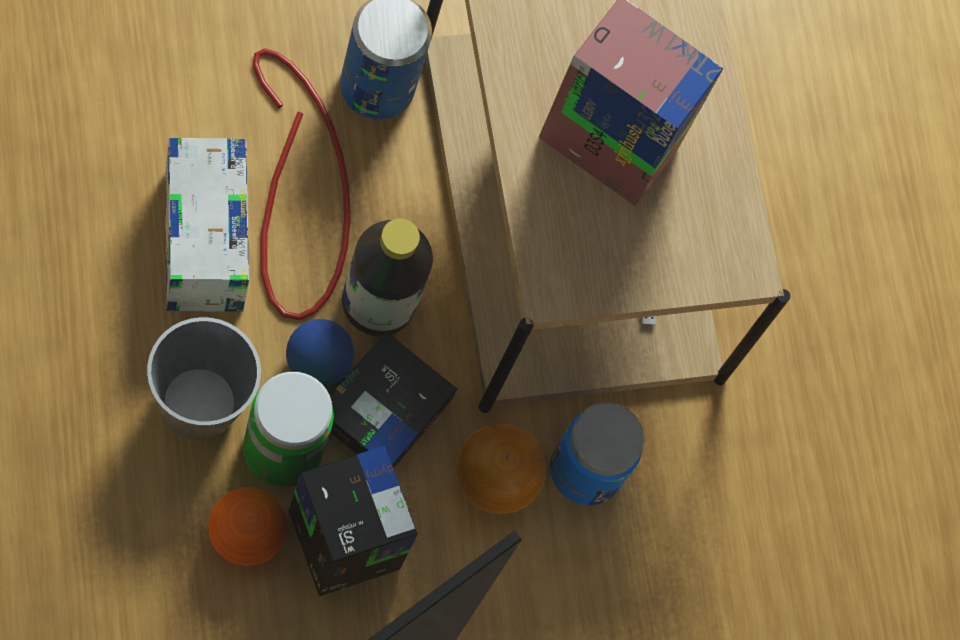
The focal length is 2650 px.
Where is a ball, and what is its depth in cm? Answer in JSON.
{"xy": [321, 351], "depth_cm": 217.0}
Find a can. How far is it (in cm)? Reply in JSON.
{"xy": [385, 57], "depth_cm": 219.1}
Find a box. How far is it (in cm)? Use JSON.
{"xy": [628, 100], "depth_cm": 194.0}
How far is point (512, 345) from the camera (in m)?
2.07
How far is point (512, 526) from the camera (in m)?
2.20
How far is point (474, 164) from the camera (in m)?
2.29
